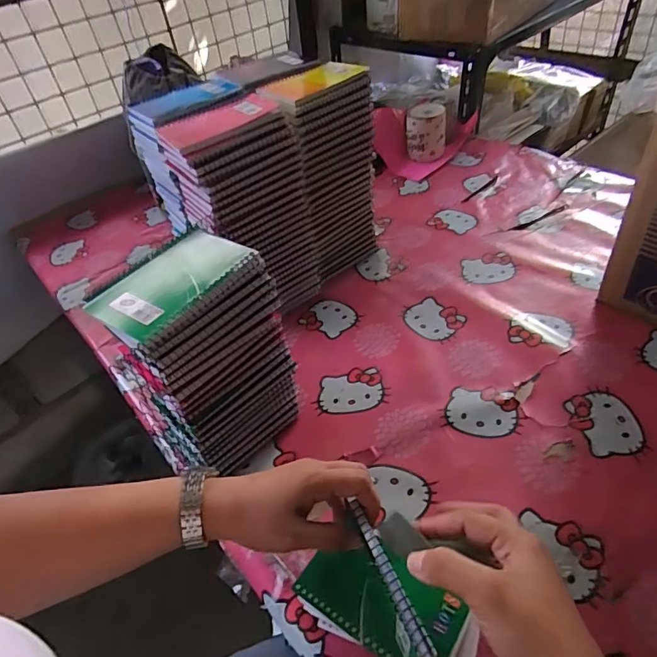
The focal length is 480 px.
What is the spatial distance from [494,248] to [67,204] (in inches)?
34.40

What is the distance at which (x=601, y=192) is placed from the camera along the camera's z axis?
84.8 cm

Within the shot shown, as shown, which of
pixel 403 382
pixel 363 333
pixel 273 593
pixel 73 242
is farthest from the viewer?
pixel 73 242

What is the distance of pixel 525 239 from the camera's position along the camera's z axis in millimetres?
786

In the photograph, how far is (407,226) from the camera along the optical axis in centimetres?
85.8

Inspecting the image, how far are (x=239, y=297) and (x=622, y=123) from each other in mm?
1476

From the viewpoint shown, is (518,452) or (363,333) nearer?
(518,452)

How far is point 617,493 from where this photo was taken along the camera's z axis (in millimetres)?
471

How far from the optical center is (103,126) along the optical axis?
1013 mm

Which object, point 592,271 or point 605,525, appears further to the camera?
point 592,271

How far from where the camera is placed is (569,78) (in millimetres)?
1487

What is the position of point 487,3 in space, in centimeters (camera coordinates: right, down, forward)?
(30.9, -63.1, 93.2)

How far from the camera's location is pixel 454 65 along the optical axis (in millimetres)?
1569

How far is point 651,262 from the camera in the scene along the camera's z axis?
0.583 metres

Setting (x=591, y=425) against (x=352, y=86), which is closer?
(x=591, y=425)

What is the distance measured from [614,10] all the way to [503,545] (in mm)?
1772

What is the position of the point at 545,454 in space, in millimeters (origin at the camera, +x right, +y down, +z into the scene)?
(232, 135, 514)

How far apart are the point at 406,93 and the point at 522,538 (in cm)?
138.7

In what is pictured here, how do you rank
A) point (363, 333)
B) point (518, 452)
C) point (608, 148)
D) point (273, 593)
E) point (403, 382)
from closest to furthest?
point (273, 593) < point (518, 452) < point (403, 382) < point (363, 333) < point (608, 148)

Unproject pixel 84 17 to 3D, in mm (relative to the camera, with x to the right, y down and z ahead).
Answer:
(-482, -613, 946)

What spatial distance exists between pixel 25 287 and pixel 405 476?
0.893 meters

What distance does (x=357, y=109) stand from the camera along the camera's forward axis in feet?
2.097

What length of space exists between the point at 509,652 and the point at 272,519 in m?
0.171
